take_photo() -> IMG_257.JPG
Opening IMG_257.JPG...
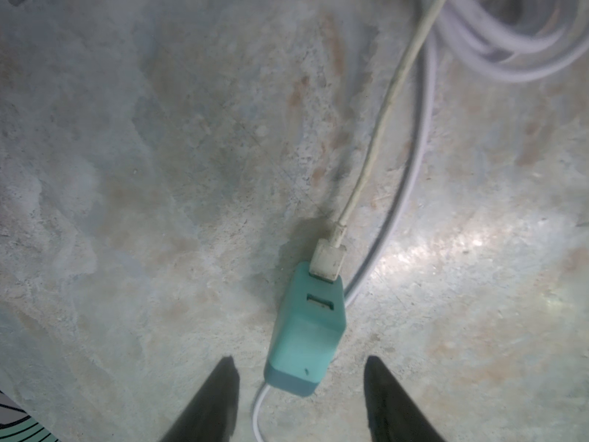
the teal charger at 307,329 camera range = 11cm.
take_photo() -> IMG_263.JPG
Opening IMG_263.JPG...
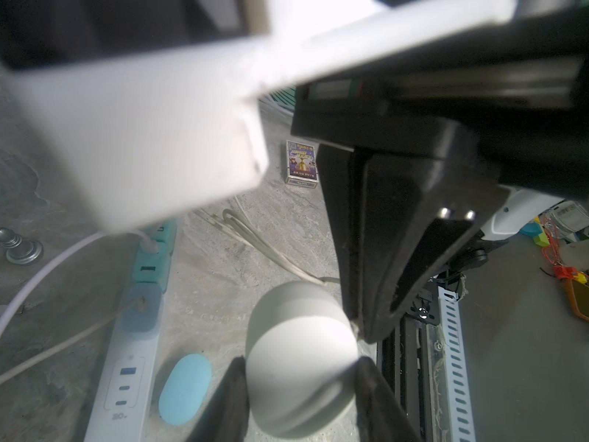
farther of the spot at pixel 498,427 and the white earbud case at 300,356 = The spot at pixel 498,427.
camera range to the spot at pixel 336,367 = 8cm.
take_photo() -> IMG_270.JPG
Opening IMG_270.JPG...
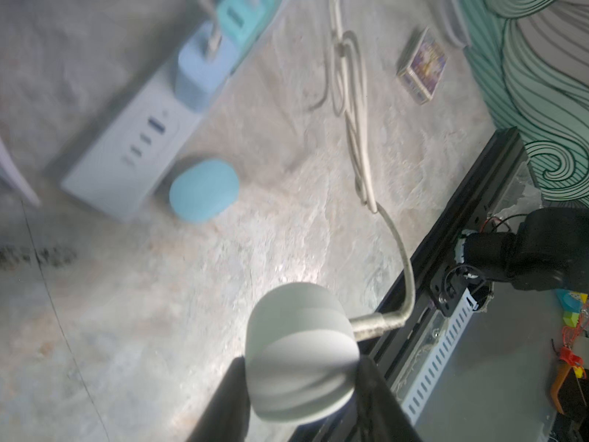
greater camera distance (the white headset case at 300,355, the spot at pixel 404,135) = The spot at pixel 404,135.
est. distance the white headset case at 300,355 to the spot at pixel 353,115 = 30cm.
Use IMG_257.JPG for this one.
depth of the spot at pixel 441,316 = 14cm.
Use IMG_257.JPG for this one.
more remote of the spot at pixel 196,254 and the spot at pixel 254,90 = The spot at pixel 196,254.
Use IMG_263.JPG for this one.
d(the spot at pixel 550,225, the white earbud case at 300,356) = 87cm.
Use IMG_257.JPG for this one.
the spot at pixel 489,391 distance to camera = 16cm.
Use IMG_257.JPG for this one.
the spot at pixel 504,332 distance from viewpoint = 14cm.
